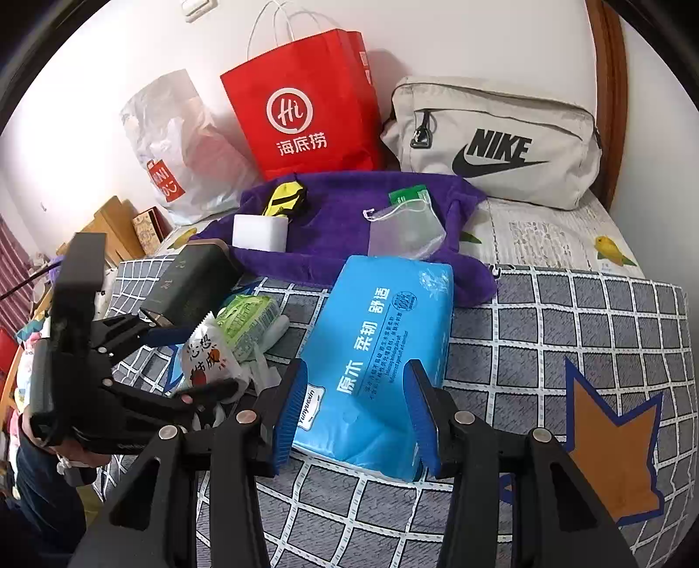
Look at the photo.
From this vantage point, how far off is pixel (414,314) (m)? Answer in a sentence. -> The depth is 0.169 m.
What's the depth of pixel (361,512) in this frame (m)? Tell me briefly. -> Close to 0.138 m.
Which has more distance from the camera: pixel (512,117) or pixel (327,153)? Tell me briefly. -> Farther: pixel (327,153)
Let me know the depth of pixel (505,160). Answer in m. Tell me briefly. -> 0.289 m, roughly.
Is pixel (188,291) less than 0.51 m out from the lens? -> yes
